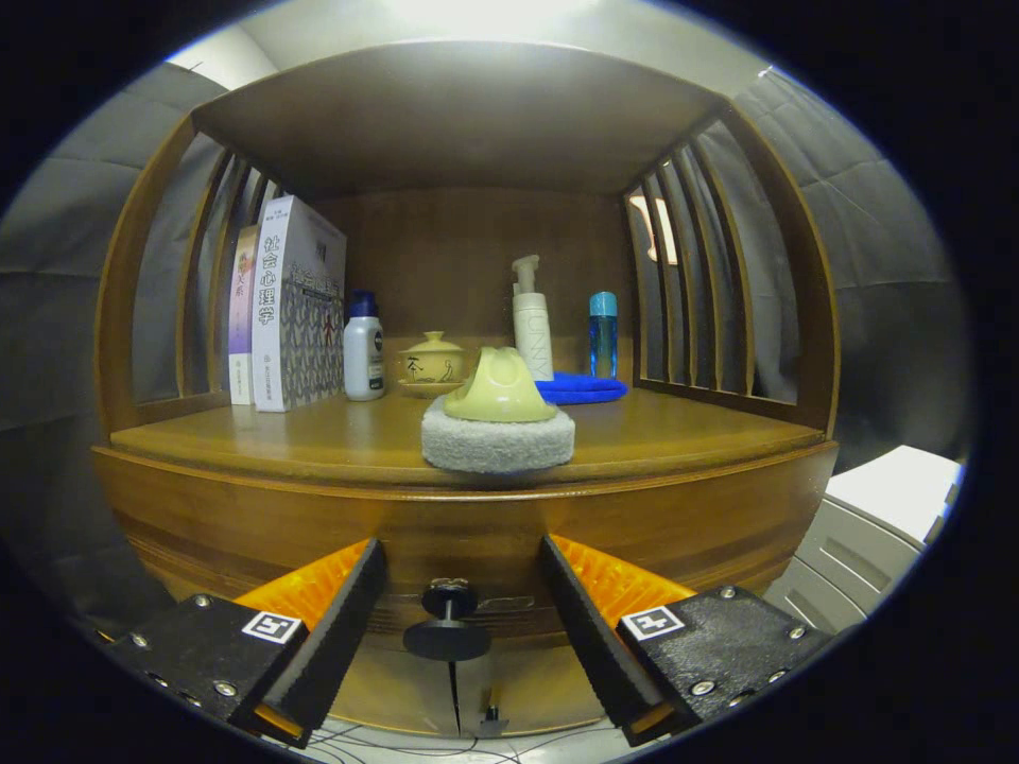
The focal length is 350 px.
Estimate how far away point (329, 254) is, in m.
0.384
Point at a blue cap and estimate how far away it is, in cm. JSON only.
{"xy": [604, 300], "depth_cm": 38.5}
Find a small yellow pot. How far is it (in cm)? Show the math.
Position in the image: (434, 359)
Edges: (400, 358), (463, 356)
Span in pixels = sqrt((463 - 400)**2 + (358 - 356)**2) = 63 px
Real span ~ 7.1 cm
Depth = focal length * real span / span in pixels = 350 * 7.1 / 63 = 39.4 cm
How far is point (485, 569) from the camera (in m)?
0.143
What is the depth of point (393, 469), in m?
0.157
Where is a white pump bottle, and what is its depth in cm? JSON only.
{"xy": [529, 300], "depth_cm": 40.8}
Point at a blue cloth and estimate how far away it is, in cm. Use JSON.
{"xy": [575, 388], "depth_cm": 34.2}
